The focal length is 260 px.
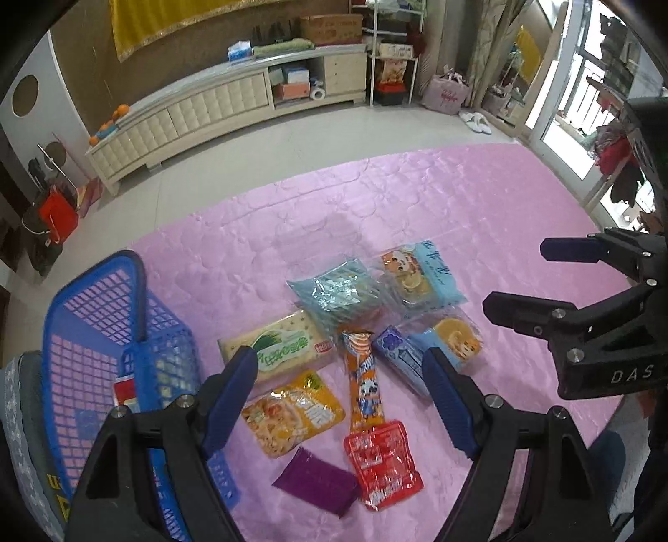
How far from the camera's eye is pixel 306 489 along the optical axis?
17.4cm

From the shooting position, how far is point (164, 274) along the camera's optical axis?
11.23 inches

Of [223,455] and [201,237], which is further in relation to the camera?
[201,237]

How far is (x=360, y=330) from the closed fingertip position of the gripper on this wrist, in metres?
0.111

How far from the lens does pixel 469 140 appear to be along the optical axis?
3.812 feet

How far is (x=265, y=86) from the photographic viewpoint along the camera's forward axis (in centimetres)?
100.1

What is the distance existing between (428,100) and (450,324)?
163.8 cm

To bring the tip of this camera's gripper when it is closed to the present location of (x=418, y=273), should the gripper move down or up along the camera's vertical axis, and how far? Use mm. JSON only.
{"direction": "up", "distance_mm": 41}

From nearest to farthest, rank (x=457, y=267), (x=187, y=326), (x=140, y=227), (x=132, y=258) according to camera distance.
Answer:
(x=132, y=258) → (x=187, y=326) → (x=457, y=267) → (x=140, y=227)

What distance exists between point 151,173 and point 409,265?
1.515 m

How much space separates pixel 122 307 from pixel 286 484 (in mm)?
230

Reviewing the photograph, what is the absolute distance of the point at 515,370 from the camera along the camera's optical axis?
0.224m

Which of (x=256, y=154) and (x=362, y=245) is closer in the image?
(x=362, y=245)

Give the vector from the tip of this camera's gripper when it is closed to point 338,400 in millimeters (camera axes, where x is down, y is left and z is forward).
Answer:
(78, 0, 90)

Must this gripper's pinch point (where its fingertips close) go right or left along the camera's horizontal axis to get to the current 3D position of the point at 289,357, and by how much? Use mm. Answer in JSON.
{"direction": "left", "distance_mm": 45}

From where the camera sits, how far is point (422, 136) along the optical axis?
3.771 ft

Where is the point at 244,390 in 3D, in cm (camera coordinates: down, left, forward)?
(4.5, 3.8, 9.2)

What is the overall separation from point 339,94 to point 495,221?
135.2 cm

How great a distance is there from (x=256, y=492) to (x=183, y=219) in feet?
1.209

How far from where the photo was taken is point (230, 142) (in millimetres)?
1131

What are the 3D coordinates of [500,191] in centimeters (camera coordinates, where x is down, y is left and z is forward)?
(-15.1, -27.8, 35.6)

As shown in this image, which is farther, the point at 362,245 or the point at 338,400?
the point at 362,245

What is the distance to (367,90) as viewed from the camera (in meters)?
1.238

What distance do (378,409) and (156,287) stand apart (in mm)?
304

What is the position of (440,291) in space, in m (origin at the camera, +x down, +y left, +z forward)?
(0.011, -0.101, 0.239)

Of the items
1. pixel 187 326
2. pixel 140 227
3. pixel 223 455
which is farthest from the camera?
pixel 140 227

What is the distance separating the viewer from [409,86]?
1.224 meters
